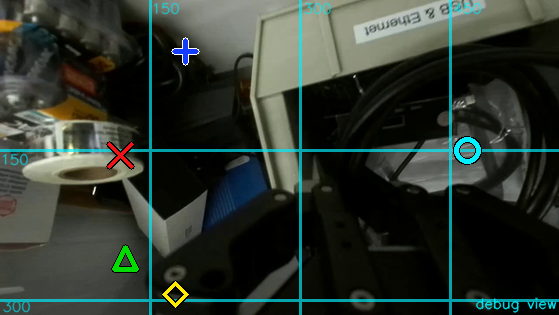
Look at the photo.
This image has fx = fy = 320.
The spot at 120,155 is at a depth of 19 centimeters.
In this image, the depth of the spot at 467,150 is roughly 32 centimeters.
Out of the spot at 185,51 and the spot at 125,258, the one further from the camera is the spot at 125,258.
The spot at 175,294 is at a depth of 8 centimeters.
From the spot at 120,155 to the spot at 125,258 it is 24 centimeters.
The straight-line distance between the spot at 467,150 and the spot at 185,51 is 29 centimeters.
